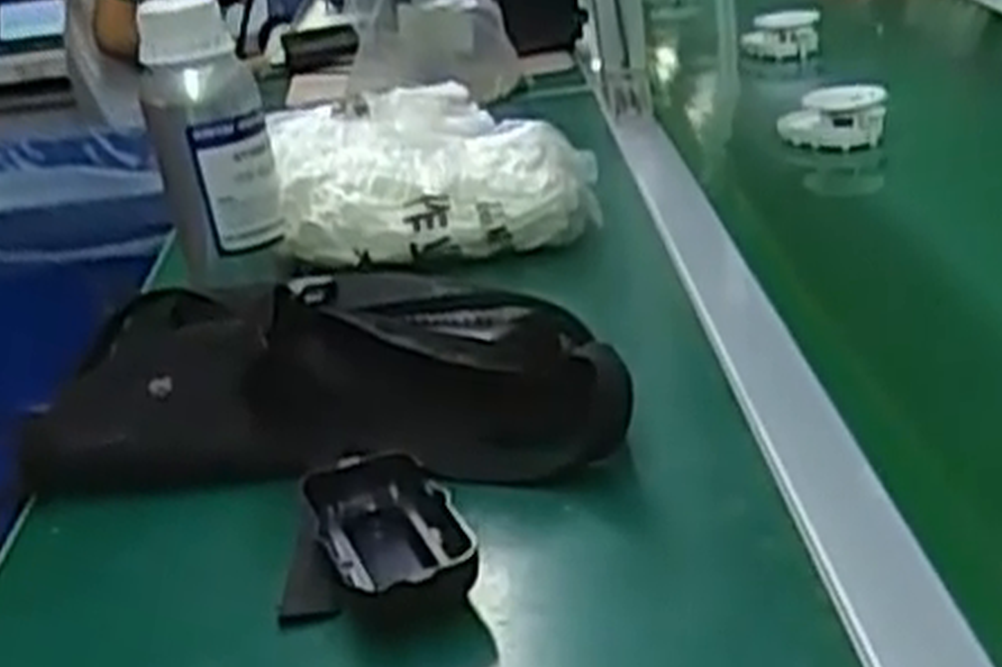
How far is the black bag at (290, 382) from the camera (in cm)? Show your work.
Endpoints: (28, 421), (634, 405)
Actual size: about 30.5 cm
Size in pixels = sqrt((634 - 28)^2 + (421 - 405)^2) = 606 px
Focal length: about 1360 px
Distance from the camera = focal length * actual size / size in pixels = 1360 * 30.5 / 606 = 68.4 cm
